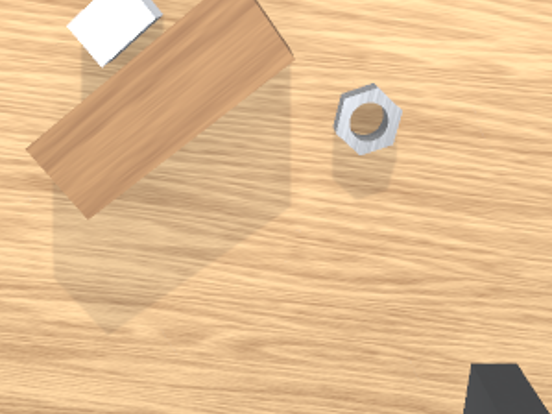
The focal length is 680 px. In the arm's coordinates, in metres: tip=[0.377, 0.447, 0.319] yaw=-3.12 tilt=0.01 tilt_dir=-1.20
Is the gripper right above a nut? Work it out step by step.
Nut: at (377, 135)
Where the gripper would land: (236, 103)
Offset right in the picture ≈ 0.077 m
Offset up in the picture ≈ -0.025 m
Picture right, in the arm's axes = (cos(yaw), sin(yaw)) = (cos(-3.12), sin(-3.12)) = (-1.000, -0.022)
Picture up, in the arm's axes = (-sin(yaw), cos(yaw)) = (0.022, -1.000)
Move = offset right × picture right + offset up × picture up = 0.077 × (-1.000, -0.022) + (-0.025) × (0.022, -1.000) = (-0.078, 0.023) m
New position = tip + move = (0.377, 0.447) + (-0.078, 0.023) = (0.299, 0.470) m
Length of the move = √((-0.078)² + 0.023²) = 0.081 m
Lined up (within 0.02 m)? 0.081 ≥ 0.02, so no
